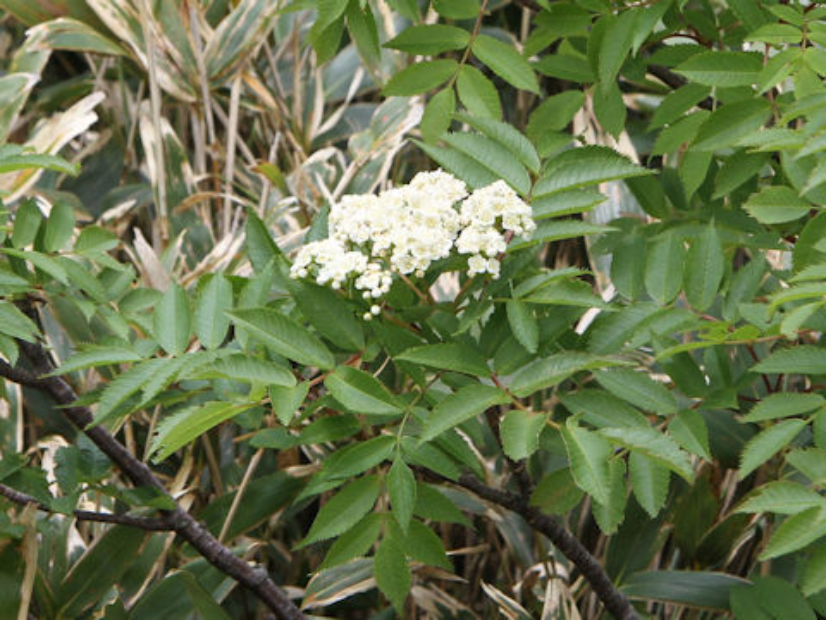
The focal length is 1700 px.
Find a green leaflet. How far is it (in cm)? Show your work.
Location: (585, 169)
Edges: (539, 179), (649, 171)
Span in pixels = √((649 − 539)² + (179 − 171)²) = 110 px
Real span ≈ 4.6 cm
Depth = focal length × real span ÷ span in pixels = 1700 × 4.6 ÷ 110 = 71.1 cm
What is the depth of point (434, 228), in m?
0.681
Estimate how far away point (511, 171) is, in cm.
72.0
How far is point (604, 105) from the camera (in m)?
0.827
